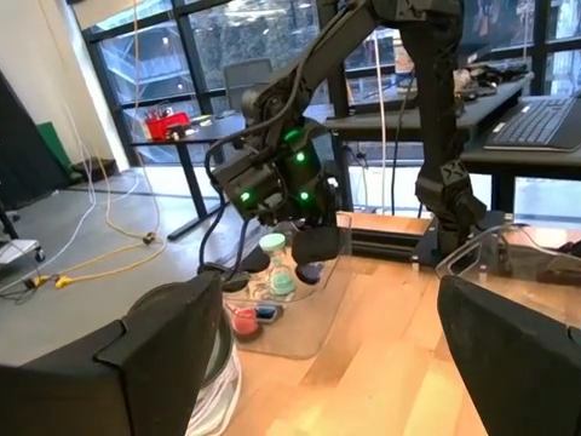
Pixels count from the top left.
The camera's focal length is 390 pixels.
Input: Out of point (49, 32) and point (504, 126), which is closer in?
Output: Point (504, 126)
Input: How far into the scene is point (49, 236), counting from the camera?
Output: About 3.59 m
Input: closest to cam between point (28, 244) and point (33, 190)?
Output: Point (28, 244)
